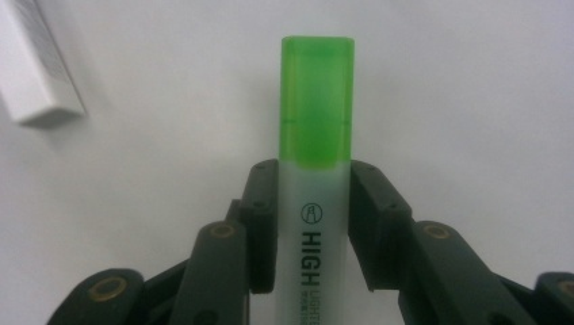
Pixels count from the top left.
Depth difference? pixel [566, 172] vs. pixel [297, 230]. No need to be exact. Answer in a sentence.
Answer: Compared with pixel [297, 230], pixel [566, 172] is farther from the lens by 53 mm.
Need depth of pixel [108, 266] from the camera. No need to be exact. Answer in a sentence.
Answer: Pixel [108, 266] lies at roughly 135 mm from the camera.
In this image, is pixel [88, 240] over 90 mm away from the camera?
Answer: yes
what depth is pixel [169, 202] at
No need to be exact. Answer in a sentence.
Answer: The z-distance from the camera to pixel [169, 202] is 136 mm.
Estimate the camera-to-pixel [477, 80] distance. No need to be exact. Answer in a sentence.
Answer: Seen from the camera, pixel [477, 80] lies at a depth of 138 mm.
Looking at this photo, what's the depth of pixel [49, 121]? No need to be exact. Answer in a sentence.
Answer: Pixel [49, 121] has a depth from the camera of 127 mm.
